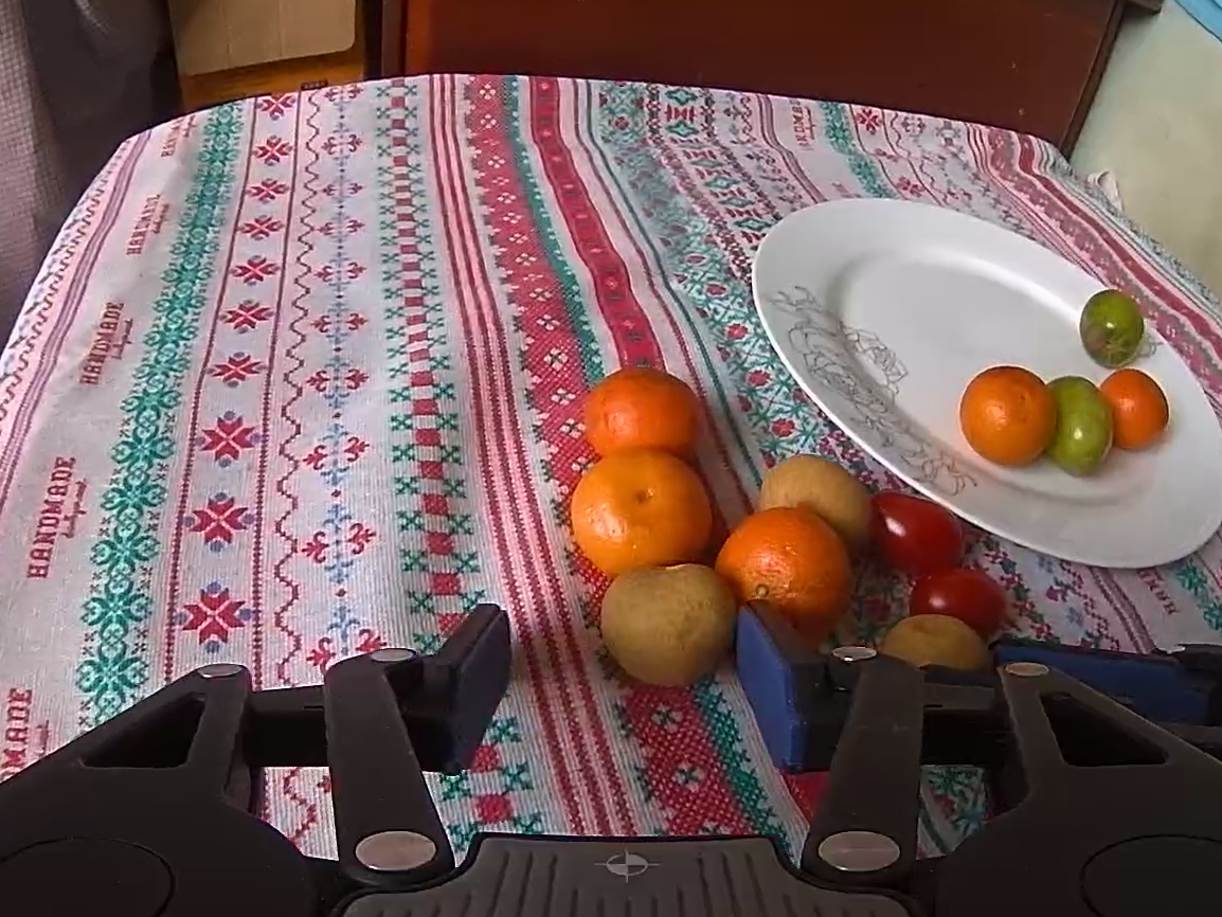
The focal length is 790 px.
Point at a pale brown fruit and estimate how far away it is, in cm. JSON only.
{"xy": [666, 624], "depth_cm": 15.7}
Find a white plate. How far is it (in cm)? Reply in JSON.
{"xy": [883, 304], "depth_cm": 29.2}
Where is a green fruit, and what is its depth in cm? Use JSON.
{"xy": [1078, 447], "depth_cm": 22.6}
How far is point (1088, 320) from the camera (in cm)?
28.5
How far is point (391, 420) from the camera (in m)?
0.21
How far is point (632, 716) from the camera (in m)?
0.16
